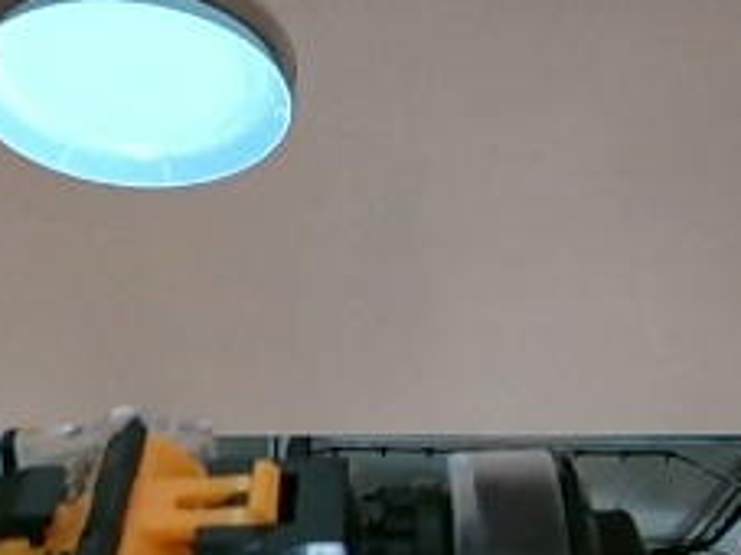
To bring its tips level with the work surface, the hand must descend three hundred eighty-nine millimetres.
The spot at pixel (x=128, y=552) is three hundred ninety-nine millimetres above the work surface.
